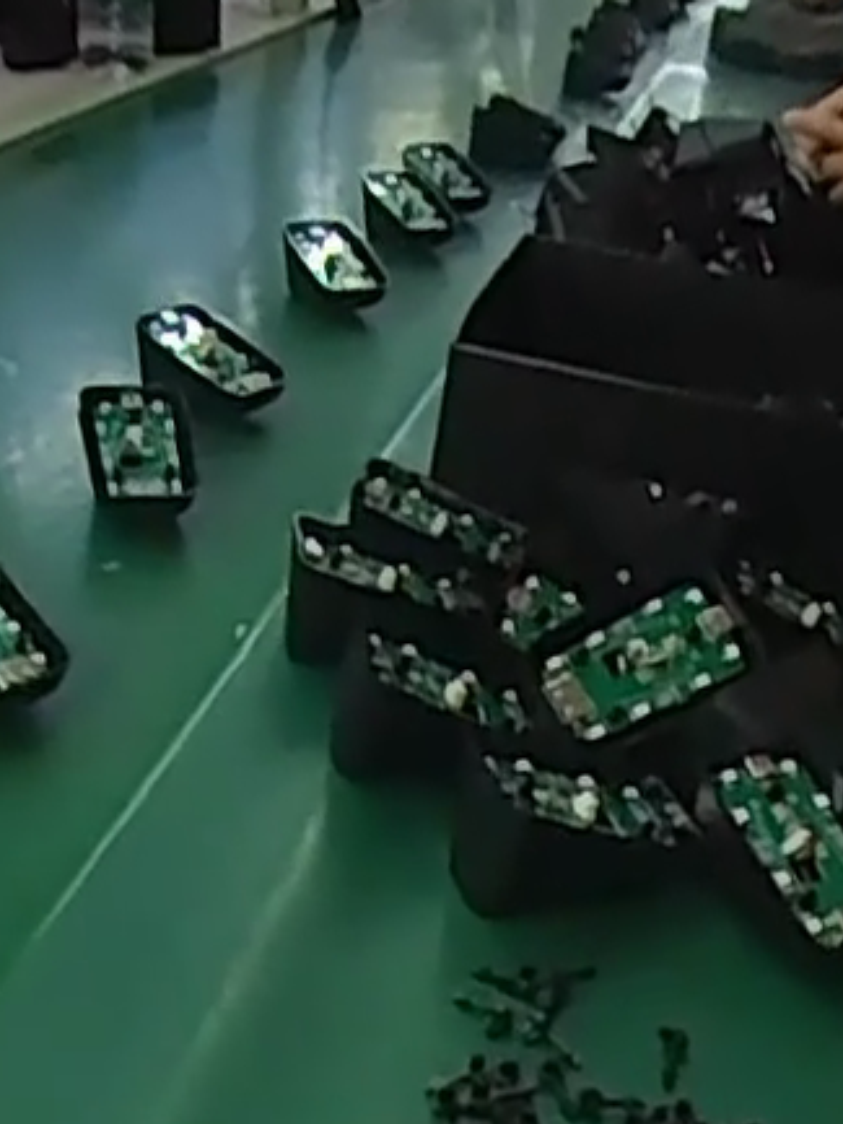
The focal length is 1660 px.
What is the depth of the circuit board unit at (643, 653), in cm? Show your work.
Endpoints: (552, 713), (735, 616)
True size ≈ 6.5 cm
Size in pixels = √((735 − 552)² + (713 − 616)²) = 207 px
Depth = focal length × true size / size in pixels = 1660 × 6.5 / 207 = 52.1 cm
